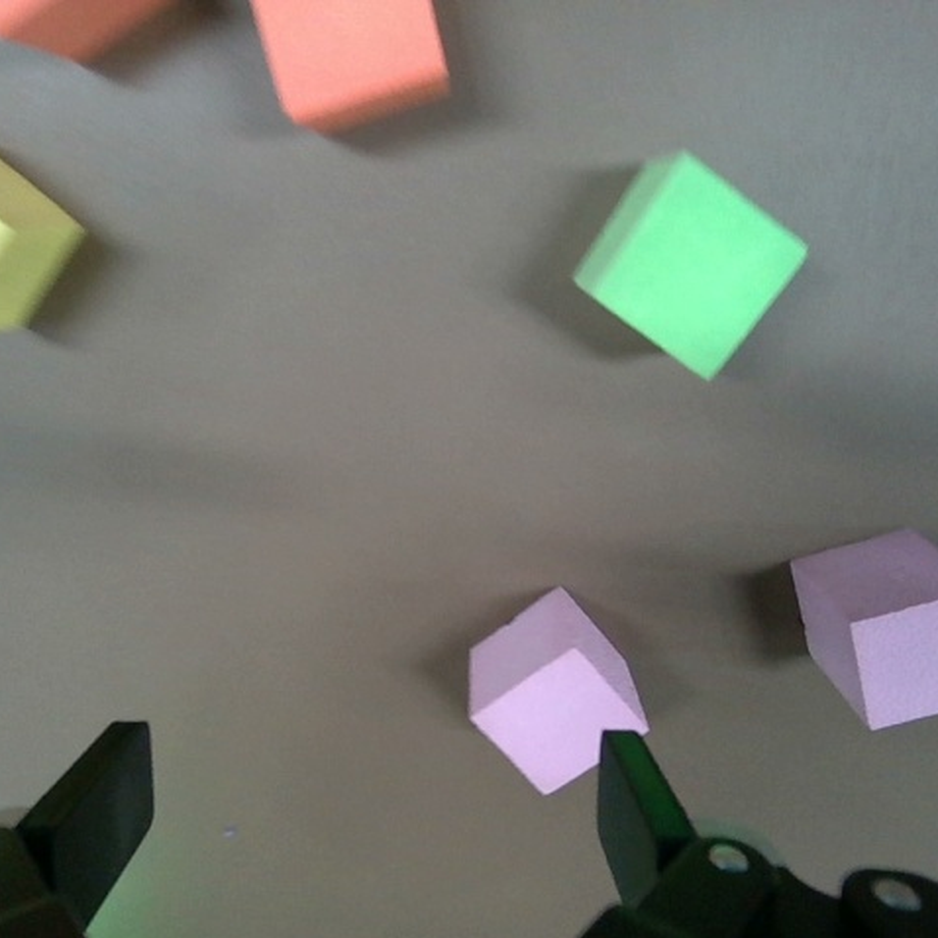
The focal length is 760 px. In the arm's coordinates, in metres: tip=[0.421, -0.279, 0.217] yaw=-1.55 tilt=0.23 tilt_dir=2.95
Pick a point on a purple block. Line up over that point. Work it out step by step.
Purple block: at (899, 619)
Going straight down, the gripper lands at: (423, 465)
Gap right in the image: about 0.208 m
Gap up in the image: about -0.052 m
Image right, in the arm's axes = (cos(yaw), sin(yaw)) = (cos(-1.55), sin(-1.55)) = (0.021, -1.000)
Image up, in the arm's axes = (-sin(yaw), cos(yaw)) = (1.000, 0.021)
Move = gap right * image right + gap up * image up = 0.208 * (0.021, -1.000) + (-0.052) * (1.000, 0.021) = (-0.048, -0.209) m
Goal = tip + move = (0.421, -0.279) + (-0.048, -0.209) = (0.373, -0.488) m
Distance to move = sqrt((-0.048)^2 + (-0.209)^2) = 0.214 m
Lined up already (within 0.02 m)? 0.214 >= 0.02, so no
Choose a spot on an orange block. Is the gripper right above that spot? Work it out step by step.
Orange block: at (350, 59)
Going straight down, the gripper lands at: (423, 465)
Gap right in the image: about -0.020 m
Gap up in the image: about 0.169 m
Image right, in the arm's axes = (cos(yaw), sin(yaw)) = (cos(-1.55), sin(-1.55)) = (0.021, -1.000)
Image up, in the arm's axes = (-sin(yaw), cos(yaw)) = (1.000, 0.021)
Move = gap right * image right + gap up * image up = -0.020 * (0.021, -1.000) + 0.169 * (1.000, 0.021) = (0.169, 0.024) m
Goal = tip + move = (0.421, -0.279) + (0.169, 0.024) = (0.590, -0.255) m
Distance to move = sqrt(0.169^2 + 0.024^2) = 0.171 m
Lined up (within 0.02 m)? 0.171 >= 0.02, so no
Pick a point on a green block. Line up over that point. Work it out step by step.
Green block: at (689, 263)
Going straight down, the gripper lands at: (423, 465)
Gap right in the image: about 0.104 m
Gap up in the image: about 0.098 m
Image right, in the arm's axes = (cos(yaw), sin(yaw)) = (cos(-1.55), sin(-1.55)) = (0.021, -1.000)
Image up, in the arm's axes = (-sin(yaw), cos(yaw)) = (1.000, 0.021)
Move = gap right * image right + gap up * image up = 0.104 * (0.021, -1.000) + 0.098 * (1.000, 0.021) = (0.100, -0.102) m
Goal = tip + move = (0.421, -0.279) + (0.100, -0.102) = (0.521, -0.381) m
Distance to move = sqrt(0.100^2 + (-0.102)^2) = 0.143 m
Lined up already (within 0.02 m)? 0.143 >= 0.02, so no
